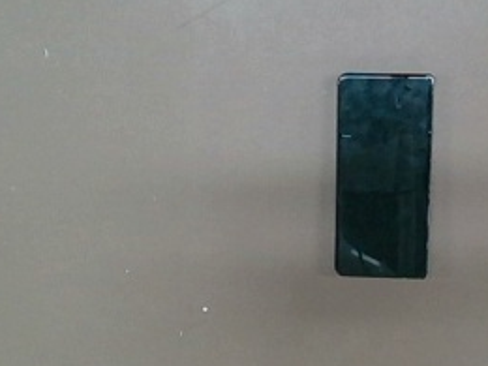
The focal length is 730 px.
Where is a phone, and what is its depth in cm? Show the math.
Position in the image: (385, 177)
Endpoints: (382, 276), (385, 73)
Size in pixels = sqrt((385 - 382)**2 + (276 - 73)**2) = 203 px
Real size ~ 15.7 cm
Distance from the camera = focal length * real size / size in pixels = 730 * 15.7 / 203 = 56.5 cm
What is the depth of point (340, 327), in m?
0.58
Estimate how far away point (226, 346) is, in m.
0.58
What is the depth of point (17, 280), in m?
0.58
